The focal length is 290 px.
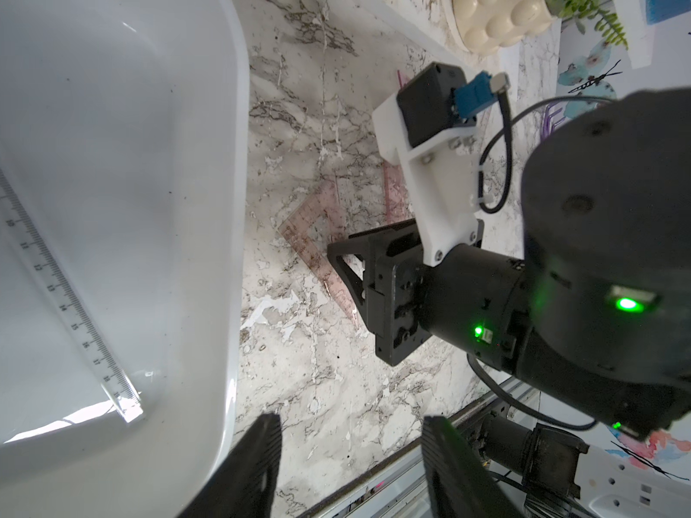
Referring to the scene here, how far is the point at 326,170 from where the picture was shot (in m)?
0.24

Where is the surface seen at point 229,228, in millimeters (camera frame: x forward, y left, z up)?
(133, 53, 13)

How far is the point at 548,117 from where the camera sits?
0.57m

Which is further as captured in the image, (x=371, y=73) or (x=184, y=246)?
(x=371, y=73)

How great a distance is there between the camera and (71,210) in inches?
5.71

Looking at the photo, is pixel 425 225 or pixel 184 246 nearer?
pixel 425 225

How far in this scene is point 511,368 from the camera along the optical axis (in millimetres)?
131

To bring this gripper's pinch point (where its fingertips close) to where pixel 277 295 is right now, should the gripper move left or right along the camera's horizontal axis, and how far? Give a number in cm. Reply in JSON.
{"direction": "left", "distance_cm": 5.4}

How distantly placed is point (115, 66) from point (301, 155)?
11.4 centimetres

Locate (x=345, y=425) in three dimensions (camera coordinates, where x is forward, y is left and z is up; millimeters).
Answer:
(275, -1, -150)

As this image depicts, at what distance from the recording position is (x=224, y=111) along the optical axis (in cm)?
13.4

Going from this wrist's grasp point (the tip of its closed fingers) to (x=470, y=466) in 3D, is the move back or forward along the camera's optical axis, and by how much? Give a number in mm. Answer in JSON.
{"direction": "back", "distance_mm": 25}

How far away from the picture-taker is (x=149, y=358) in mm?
171

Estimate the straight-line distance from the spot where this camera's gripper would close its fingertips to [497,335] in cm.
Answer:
7.9

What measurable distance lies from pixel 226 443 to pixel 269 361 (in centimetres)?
8.5

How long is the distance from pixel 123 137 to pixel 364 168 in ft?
0.58

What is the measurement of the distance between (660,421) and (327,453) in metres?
0.24

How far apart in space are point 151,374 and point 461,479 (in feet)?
0.58

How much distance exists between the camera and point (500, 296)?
132 millimetres

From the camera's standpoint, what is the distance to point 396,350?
161 mm

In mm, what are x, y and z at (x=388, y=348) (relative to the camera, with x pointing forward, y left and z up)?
(159, -24, -46)

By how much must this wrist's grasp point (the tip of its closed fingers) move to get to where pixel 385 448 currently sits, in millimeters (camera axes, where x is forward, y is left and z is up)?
(222, -42, -143)

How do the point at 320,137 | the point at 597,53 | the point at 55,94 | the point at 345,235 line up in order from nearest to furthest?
1. the point at 55,94
2. the point at 320,137
3. the point at 345,235
4. the point at 597,53

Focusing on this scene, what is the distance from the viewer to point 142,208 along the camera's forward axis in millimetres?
165

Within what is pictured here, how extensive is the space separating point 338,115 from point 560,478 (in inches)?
18.21

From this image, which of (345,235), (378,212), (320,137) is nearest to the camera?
(320,137)

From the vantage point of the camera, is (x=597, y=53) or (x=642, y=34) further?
(x=597, y=53)
